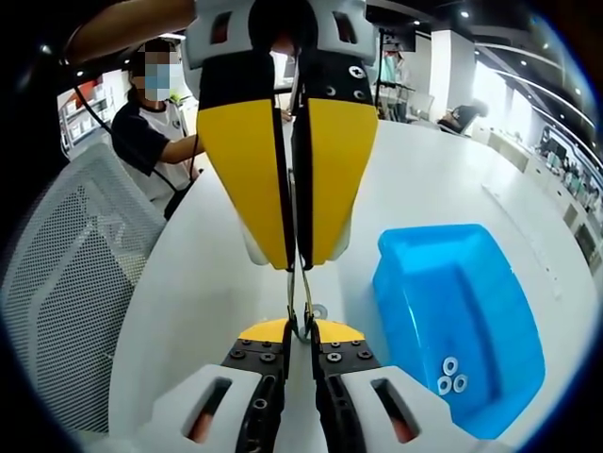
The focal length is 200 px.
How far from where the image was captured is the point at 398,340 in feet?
0.335

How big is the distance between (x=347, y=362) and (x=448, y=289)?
0.461 ft

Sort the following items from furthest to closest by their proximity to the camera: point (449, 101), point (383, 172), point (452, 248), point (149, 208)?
point (449, 101), point (383, 172), point (149, 208), point (452, 248)

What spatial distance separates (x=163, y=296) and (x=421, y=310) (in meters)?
0.229

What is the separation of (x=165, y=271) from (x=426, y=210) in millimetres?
319

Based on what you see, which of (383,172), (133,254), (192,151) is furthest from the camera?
(192,151)

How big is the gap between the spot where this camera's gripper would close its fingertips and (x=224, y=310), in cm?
6.9

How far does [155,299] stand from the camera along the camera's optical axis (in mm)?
143

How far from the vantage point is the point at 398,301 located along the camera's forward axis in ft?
0.350

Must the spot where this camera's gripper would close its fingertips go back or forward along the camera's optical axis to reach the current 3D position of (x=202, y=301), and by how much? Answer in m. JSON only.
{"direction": "forward", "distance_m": 0.022}

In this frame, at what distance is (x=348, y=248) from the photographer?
0.188 meters

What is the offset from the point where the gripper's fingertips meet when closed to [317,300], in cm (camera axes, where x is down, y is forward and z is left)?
(-0.7, 2.4, -0.7)

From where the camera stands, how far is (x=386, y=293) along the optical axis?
12.5cm

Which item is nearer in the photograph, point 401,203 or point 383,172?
point 401,203

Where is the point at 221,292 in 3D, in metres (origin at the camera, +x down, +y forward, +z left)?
(0.052, 0.155, 0.069)

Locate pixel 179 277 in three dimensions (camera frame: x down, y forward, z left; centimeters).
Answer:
(4.6, 16.4, 12.0)

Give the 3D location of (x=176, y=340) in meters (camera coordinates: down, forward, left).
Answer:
(0.088, 0.119, 0.102)

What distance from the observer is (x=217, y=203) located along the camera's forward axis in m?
0.249

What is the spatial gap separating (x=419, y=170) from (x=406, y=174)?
45 millimetres

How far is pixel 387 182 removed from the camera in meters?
0.277

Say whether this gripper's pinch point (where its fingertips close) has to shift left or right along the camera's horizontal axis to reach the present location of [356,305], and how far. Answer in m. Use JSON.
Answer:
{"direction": "right", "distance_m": 0.038}

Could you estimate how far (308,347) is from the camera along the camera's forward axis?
122mm

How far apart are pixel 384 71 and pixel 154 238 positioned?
1.959 m

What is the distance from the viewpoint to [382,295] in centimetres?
13.3

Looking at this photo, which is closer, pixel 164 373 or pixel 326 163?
pixel 326 163

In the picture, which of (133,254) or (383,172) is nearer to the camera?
(133,254)

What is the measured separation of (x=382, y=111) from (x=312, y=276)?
238.3 cm
